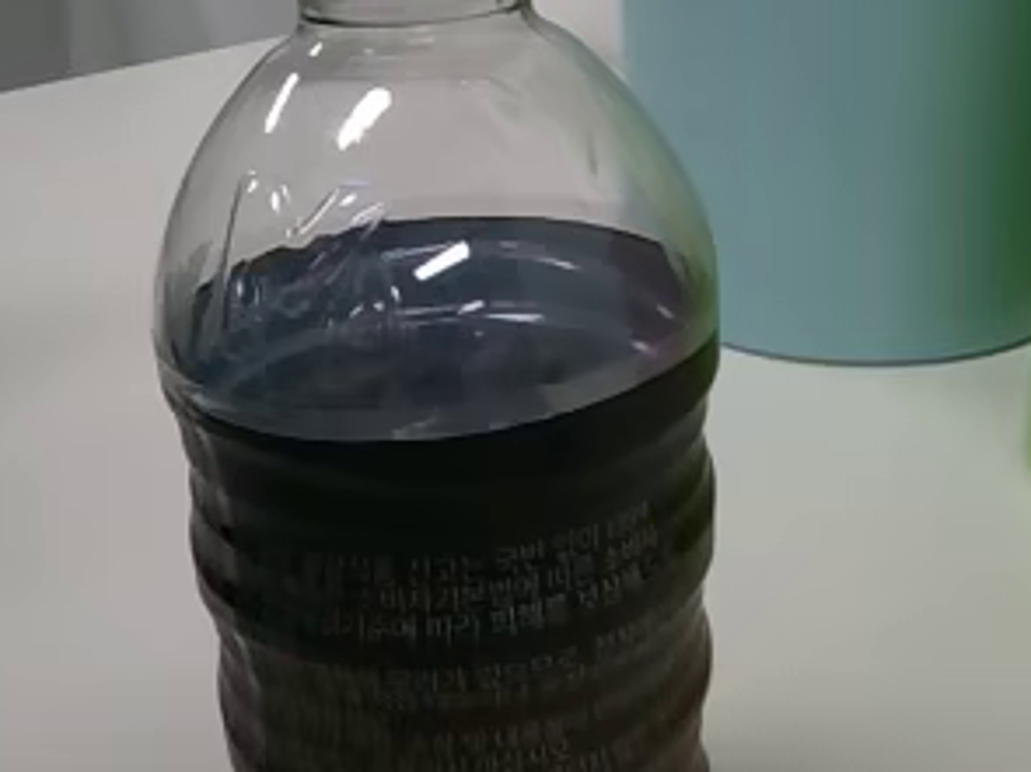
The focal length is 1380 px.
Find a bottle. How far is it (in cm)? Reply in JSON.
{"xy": [452, 476], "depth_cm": 14.3}
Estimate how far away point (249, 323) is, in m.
0.145
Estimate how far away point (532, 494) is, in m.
0.146
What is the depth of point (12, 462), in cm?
40.2
